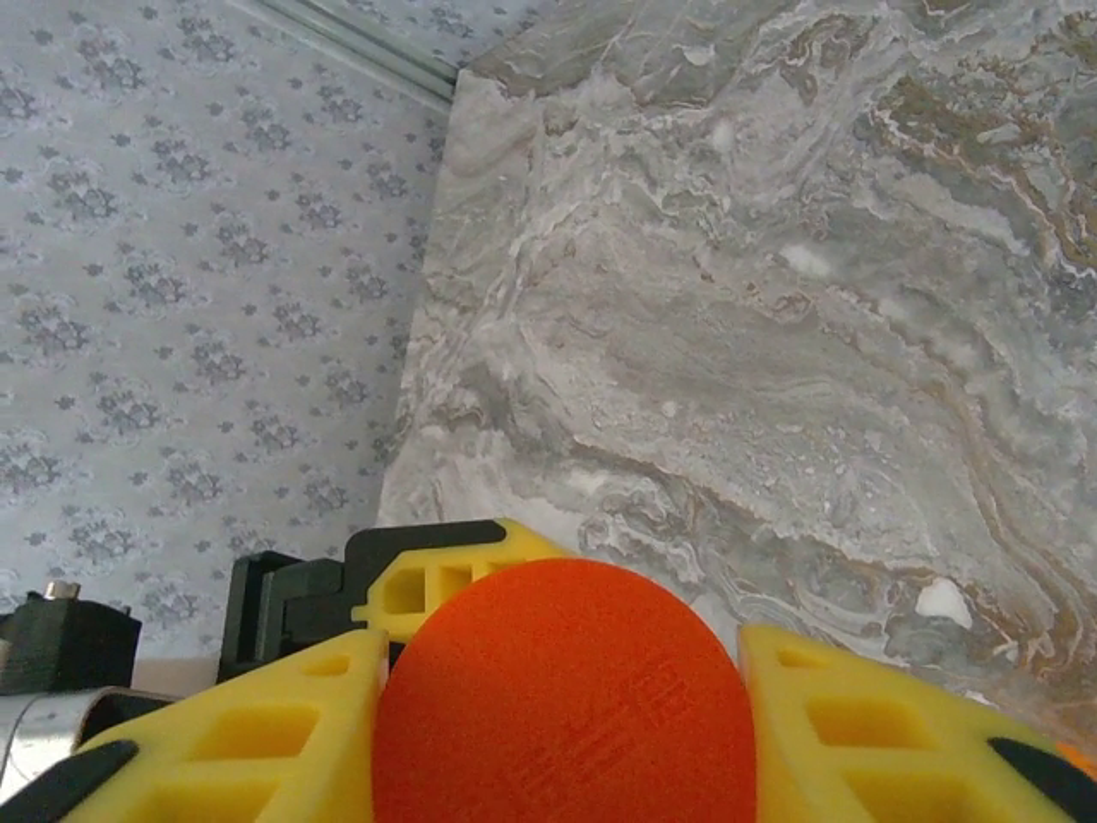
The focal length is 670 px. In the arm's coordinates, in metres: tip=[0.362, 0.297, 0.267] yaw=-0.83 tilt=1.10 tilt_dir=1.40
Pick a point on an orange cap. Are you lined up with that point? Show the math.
Orange cap: pixel (566, 693)
Spot straight below the gripper: (1074, 644)
Offset right in the image ≈ 0.016 m (measured parallel to the ground, though from here the point appears left of the landing spot)
Offset up in the image ≈ -0.002 m
Image right, in the arm's axes = (cos(yaw), sin(yaw)) = (cos(-0.83), sin(-0.83)) = (0.675, -0.738)
Image up, in the arm's axes = (-sin(yaw), cos(yaw)) = (0.738, 0.675)
Move = offset right × image right + offset up × image up = 0.016 × (0.675, -0.738) + (-0.002) × (0.738, 0.675) = (0.009, -0.013) m
Target = tip + move = (0.362, 0.297) + (0.009, -0.013) = (0.371, 0.284) m
Length of the move = √(0.009² + (-0.013)²) = 0.016 m
Lined up (within 0.02 m)? 0.016 < 0.02, so yes
